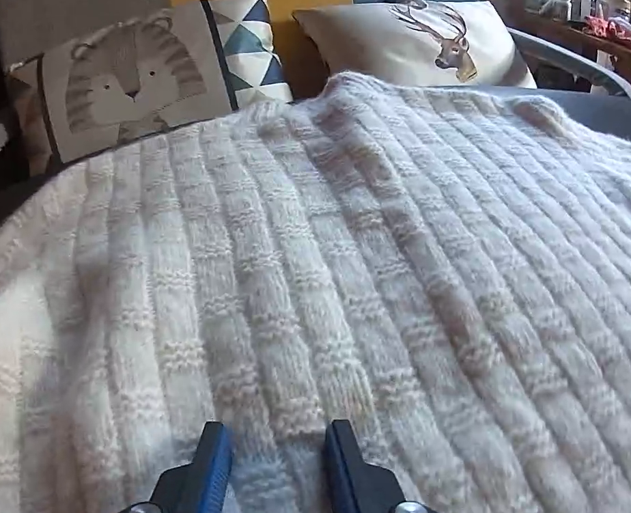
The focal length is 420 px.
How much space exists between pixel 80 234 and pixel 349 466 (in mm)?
196

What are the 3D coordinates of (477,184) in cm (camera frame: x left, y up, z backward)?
(-9.3, 4.4, -22.8)

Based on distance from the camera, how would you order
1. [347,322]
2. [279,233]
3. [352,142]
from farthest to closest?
[352,142] → [279,233] → [347,322]

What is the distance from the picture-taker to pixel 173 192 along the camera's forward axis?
0.757ft

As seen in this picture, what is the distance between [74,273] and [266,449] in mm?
139

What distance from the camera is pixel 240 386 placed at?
5.36 inches

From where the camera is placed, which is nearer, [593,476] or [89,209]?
[593,476]

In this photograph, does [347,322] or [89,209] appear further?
[89,209]

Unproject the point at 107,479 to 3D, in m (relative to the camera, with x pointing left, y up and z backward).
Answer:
(0.064, -0.068, -0.105)

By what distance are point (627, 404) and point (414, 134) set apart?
205 mm

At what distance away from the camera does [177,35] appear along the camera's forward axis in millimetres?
654

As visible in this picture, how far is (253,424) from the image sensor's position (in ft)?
0.41

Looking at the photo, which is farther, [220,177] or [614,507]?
[220,177]

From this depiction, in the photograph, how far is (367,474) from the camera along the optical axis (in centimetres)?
9.3

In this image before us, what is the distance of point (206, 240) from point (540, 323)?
15.4cm

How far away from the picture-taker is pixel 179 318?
0.523 ft

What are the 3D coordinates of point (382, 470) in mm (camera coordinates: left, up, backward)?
(-18, -53, -95)

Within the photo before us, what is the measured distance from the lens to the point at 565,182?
24.1cm

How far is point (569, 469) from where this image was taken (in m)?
0.11

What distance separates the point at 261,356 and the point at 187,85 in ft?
2.16

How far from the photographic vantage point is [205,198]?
223 mm

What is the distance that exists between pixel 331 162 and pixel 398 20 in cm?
66.4

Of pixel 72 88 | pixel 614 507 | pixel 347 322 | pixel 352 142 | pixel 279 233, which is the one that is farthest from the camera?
pixel 72 88
